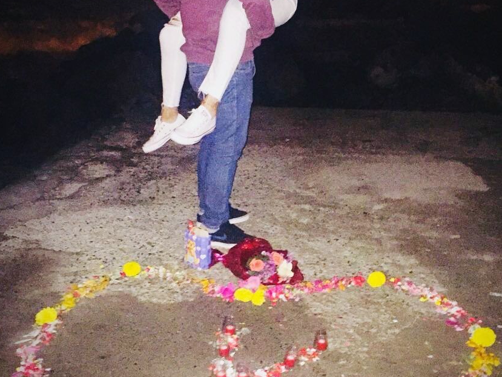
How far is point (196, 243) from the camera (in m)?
3.441
